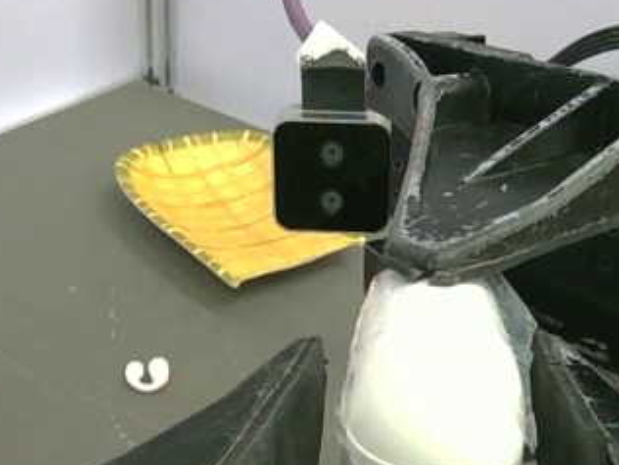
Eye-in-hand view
How far is pixel (116,379) from me, looking through this camera? 530 mm
Could you work out the distance between pixel (51,324) and pixel (369,338)? 500 mm
Hey, which is nearer the camera, pixel (339,26) or pixel (369,338)? pixel (369,338)
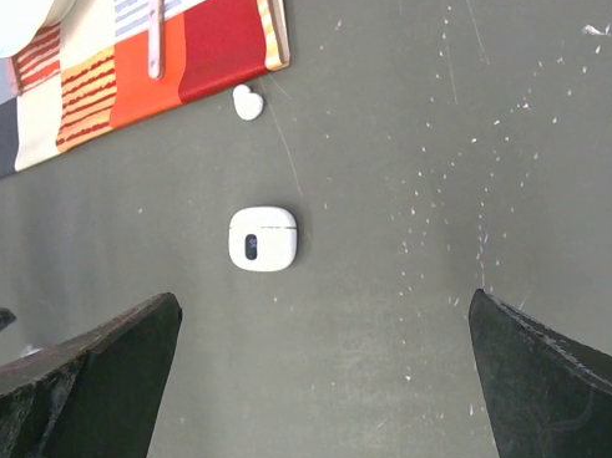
How far is pixel (526,108) from me, looking through this camera? 264 mm
Could you work out the distance between pixel (29,173) and pixel (43,13)? 175 mm
Hey, which is nearer the camera, pixel (188,388) or pixel (396,225)? pixel (396,225)
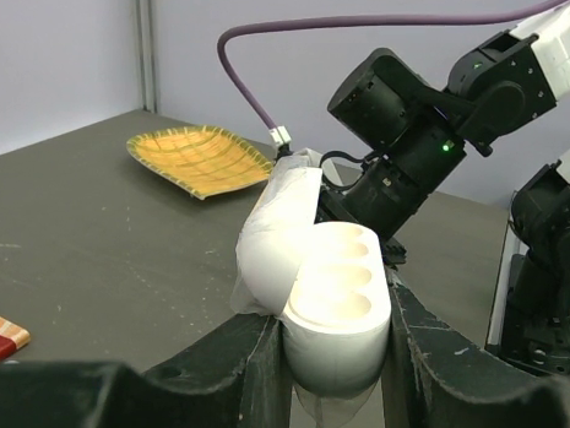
How far is pixel (500,87) from me, looking through this camera? 343 mm
Could you work out the distance between pixel (197,190) and pixel (500,87)? 394 mm
Hey, which is nearer the camera, pixel (254,309) or pixel (546,145)? pixel (254,309)
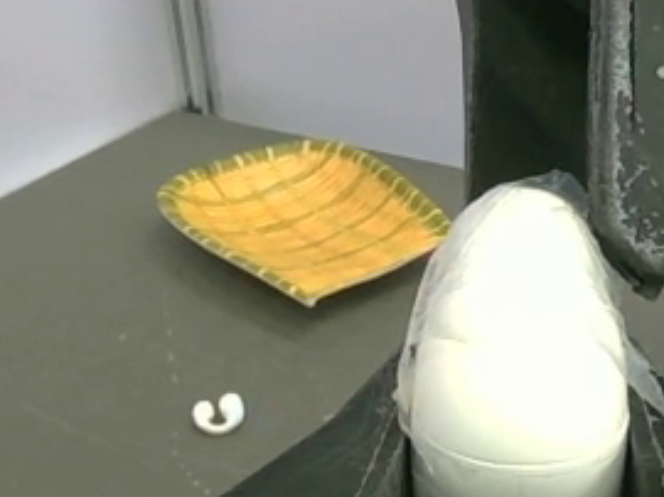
How far is pixel (438,493) from me, looking through this camera? 101 mm
Could you work out the distance between pixel (441,294) and pixel (534,40)? 116 mm
Hey, which is nearer the camera, pixel (247,247) or pixel (453,370)? pixel (453,370)
